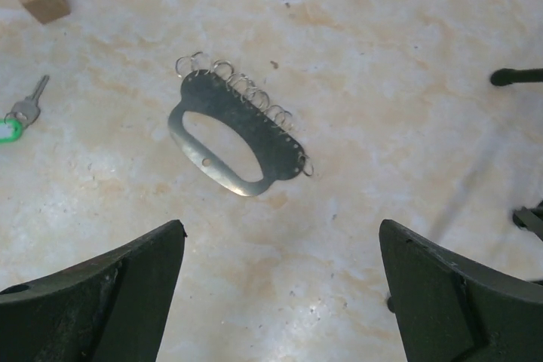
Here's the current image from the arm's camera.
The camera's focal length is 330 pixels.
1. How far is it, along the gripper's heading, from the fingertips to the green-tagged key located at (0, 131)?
approx. 0.157 m
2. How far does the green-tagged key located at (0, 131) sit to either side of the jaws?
0.273 m left
